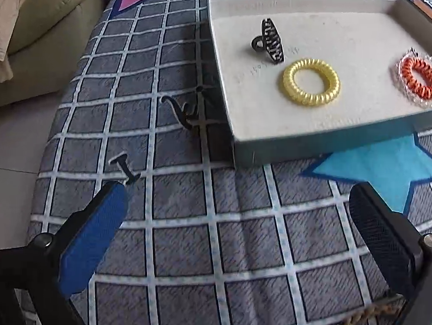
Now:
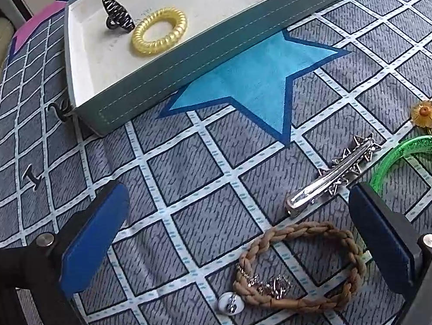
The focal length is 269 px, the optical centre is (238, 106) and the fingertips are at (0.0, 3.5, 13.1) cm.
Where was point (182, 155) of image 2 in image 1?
[318, 222]
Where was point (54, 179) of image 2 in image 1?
[159, 186]
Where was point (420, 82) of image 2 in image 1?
out of view
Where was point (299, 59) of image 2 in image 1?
[421, 168]
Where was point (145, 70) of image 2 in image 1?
[312, 136]
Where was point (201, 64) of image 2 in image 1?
[350, 142]
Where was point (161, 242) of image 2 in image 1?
[282, 294]
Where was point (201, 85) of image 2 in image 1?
[342, 159]
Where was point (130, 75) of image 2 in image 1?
[300, 134]
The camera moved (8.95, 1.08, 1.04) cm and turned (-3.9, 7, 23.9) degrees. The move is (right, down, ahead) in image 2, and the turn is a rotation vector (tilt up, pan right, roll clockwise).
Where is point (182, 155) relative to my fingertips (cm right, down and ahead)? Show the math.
In image 1: (318, 222)
Lens distortion: too large to triangulate
Depth ≈ 15.6 cm
Right of the camera = (x − centre x) × depth / focal length = (182 − 238) × 15.6 / 269 = -3.2 cm
Down from the camera = (y − centre y) × depth / focal length = (155 − 106) × 15.6 / 269 = 2.8 cm
From the fingertips = (right, down, depth) − fingertips = (-3.2, 2.8, 15.6) − (0.0, 3.5, 13.1) = (-3.2, -0.7, 2.5) cm
Is that point where the fingertips would close? no
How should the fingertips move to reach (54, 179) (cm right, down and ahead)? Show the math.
In image 1: (159, 186)
Lens distortion: too large to triangulate
Depth ≈ 16.4 cm
Right of the camera ≈ -14.0 cm
Down from the camera ≈ 5.5 cm
From the fingertips = (right, down, depth) − fingertips = (-14.0, 5.5, 16.4) − (0.0, 3.5, 13.1) = (-14.0, 2.0, 3.3) cm
Is that point where the fingertips would close? no
